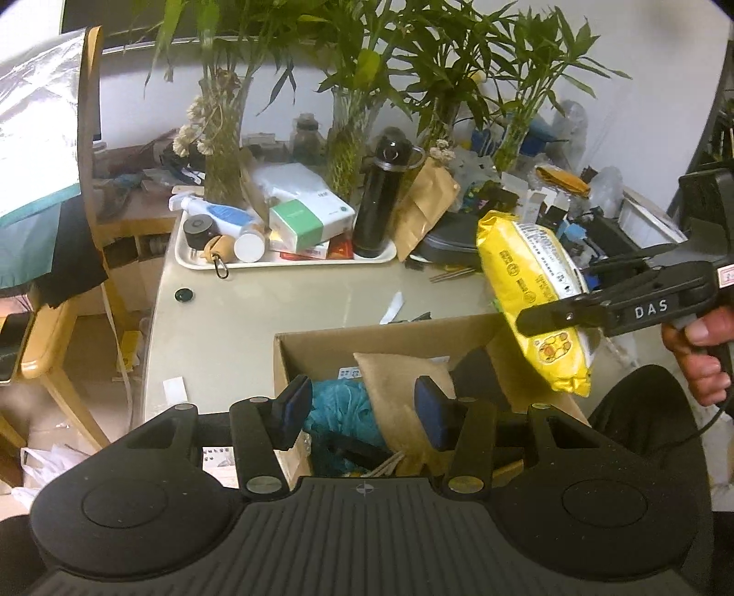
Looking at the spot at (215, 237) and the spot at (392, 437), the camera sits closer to the spot at (392, 437).
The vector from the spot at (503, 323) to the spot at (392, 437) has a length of 0.205 metres.
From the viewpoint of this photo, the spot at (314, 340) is 0.290 metres away.
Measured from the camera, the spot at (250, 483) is 0.060 metres away.
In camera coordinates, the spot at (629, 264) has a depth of 0.209 metres.
